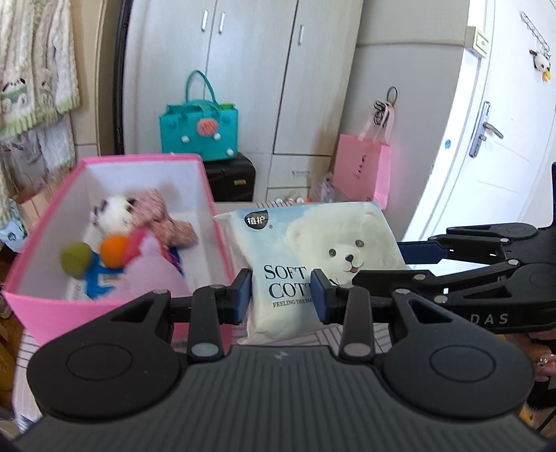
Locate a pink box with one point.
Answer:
(45,296)

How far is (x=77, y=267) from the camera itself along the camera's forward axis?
0.238 m

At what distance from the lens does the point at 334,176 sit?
3.883 feet

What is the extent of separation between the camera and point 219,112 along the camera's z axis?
0.874m

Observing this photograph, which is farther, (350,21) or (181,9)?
(350,21)

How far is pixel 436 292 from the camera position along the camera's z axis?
0.118 m

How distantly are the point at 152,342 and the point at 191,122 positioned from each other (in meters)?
0.911

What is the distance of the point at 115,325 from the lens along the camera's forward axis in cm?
6.2

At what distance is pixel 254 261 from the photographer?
0.491 ft

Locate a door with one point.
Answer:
[487,146]

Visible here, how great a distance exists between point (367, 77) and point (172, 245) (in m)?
1.147

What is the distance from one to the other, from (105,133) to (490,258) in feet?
4.649

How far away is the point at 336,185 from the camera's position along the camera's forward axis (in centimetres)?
117.5

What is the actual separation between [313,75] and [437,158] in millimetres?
684

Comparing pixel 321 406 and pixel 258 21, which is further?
pixel 258 21

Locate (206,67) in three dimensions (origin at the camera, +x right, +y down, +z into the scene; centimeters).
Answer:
(-29.8, -59.9, 90.7)

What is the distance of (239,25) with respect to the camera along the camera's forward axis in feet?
2.785

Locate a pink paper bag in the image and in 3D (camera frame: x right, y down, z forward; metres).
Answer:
[361, 174], at (0.332, -0.163, 1.007)

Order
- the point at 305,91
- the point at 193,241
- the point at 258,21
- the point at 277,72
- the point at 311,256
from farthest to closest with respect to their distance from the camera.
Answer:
the point at 305,91
the point at 277,72
the point at 258,21
the point at 193,241
the point at 311,256

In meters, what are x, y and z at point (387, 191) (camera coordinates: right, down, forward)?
(0.419, -0.089, 0.943)
